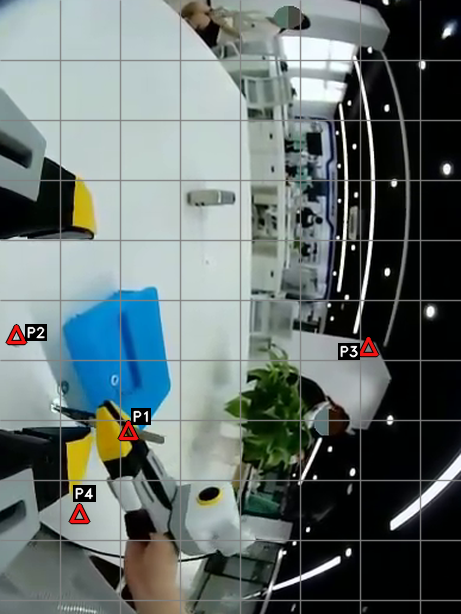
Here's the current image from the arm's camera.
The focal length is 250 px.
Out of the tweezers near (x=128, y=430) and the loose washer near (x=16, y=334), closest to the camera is the loose washer.
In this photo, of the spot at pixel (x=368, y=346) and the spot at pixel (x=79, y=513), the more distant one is the spot at pixel (x=368, y=346).
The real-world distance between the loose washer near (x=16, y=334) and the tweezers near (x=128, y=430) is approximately 13.6 centimetres.
